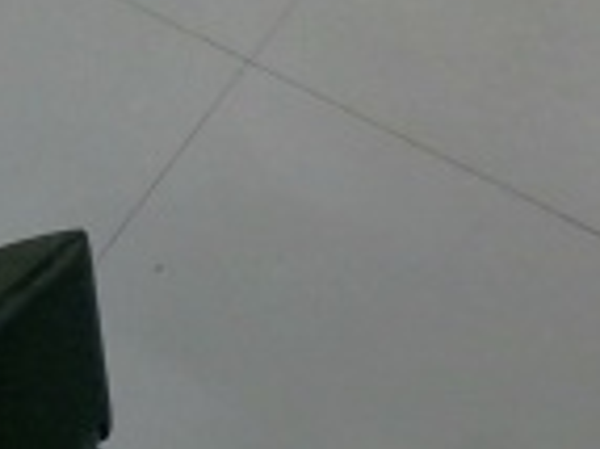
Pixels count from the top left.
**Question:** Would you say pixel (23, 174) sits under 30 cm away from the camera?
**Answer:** Yep.

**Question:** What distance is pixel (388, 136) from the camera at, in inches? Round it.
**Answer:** 7 in.

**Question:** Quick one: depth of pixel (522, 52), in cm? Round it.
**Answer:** Looks like 19 cm.

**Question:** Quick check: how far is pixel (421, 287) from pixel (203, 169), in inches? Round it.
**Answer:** It's about 2 in.

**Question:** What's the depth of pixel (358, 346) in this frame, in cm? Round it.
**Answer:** Its depth is about 17 cm.

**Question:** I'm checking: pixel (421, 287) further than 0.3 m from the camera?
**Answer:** Nope.

